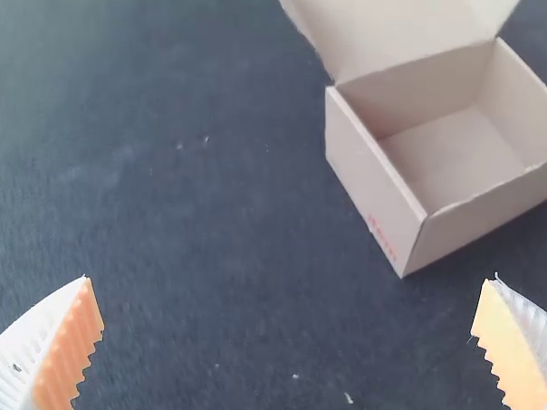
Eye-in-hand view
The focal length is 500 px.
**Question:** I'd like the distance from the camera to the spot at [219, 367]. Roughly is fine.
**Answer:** Roughly 34 cm from the viewpoint.

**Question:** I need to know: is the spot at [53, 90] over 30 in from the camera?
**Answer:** no

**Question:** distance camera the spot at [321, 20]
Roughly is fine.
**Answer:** It's 37 cm away.

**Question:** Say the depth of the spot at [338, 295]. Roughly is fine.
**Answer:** It's about 36 cm away.

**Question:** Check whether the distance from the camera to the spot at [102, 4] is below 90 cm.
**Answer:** yes

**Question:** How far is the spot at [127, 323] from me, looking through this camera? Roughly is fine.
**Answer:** Around 36 cm.

